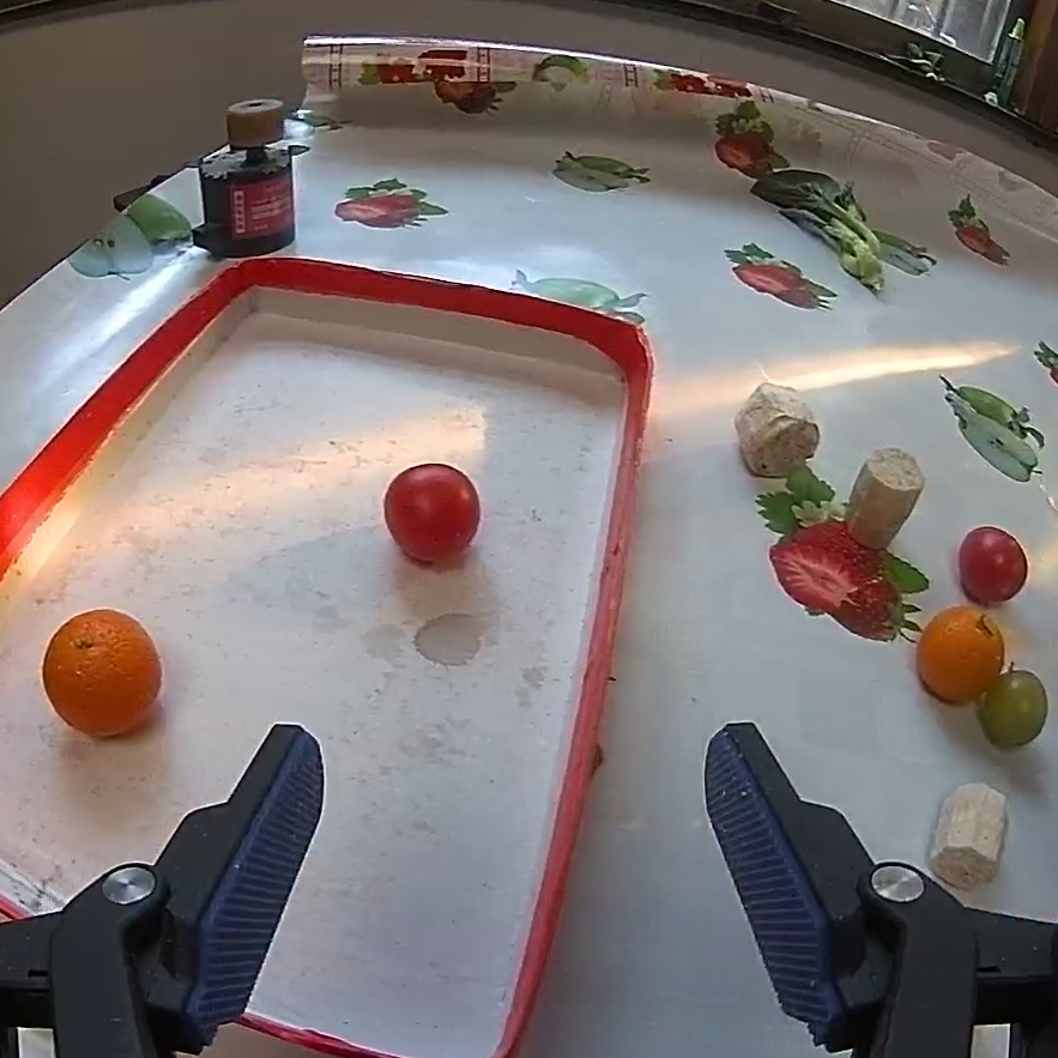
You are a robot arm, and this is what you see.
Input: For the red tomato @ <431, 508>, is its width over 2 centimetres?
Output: Yes.
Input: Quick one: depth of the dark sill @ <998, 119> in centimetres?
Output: About 103.5 centimetres.
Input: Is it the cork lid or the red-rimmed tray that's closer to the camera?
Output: The red-rimmed tray.
